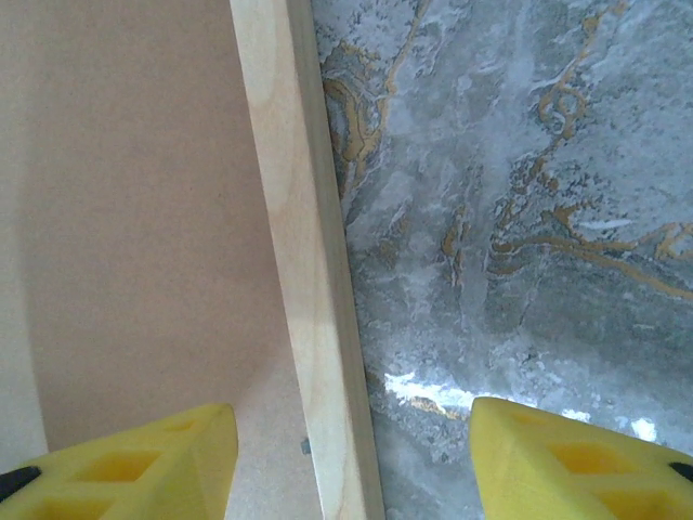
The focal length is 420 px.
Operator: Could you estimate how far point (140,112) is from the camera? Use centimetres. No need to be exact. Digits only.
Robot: 12
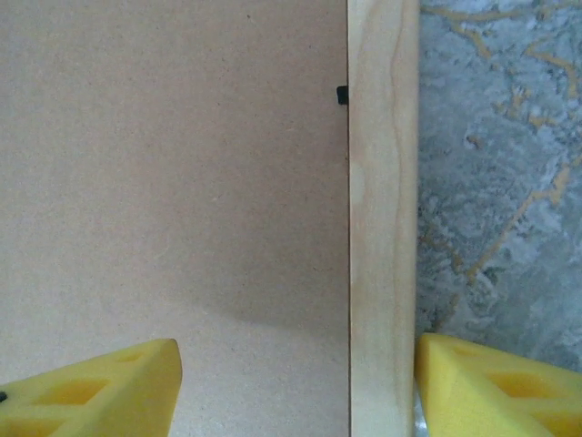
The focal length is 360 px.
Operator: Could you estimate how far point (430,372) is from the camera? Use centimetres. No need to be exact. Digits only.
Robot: 8
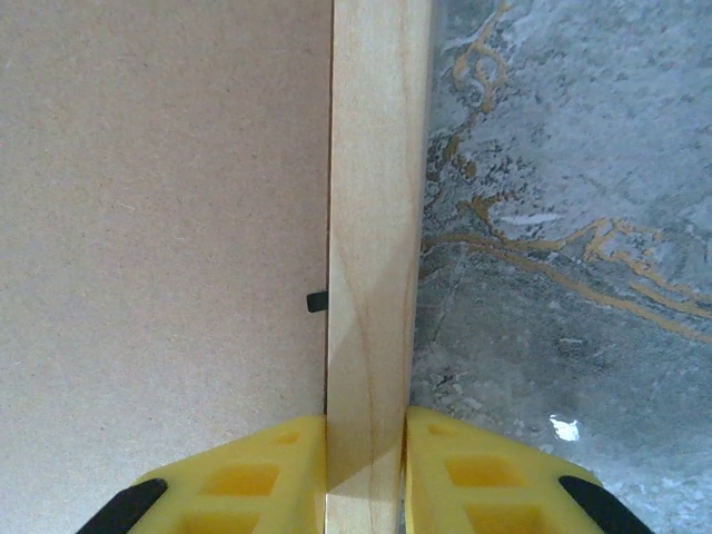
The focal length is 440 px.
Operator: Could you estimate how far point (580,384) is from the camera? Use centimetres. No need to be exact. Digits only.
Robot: 9
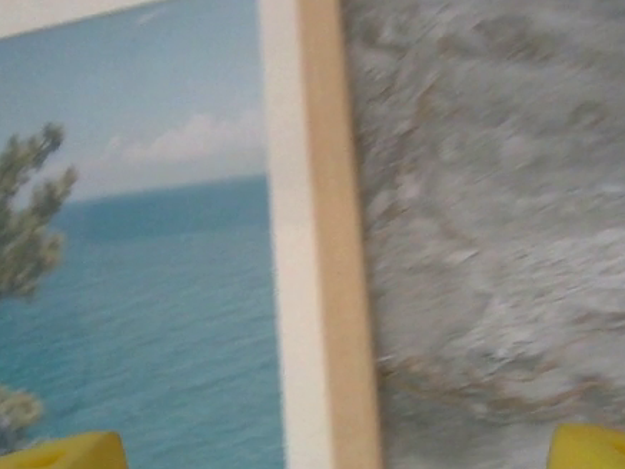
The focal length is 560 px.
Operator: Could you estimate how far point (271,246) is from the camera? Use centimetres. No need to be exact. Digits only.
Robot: 28
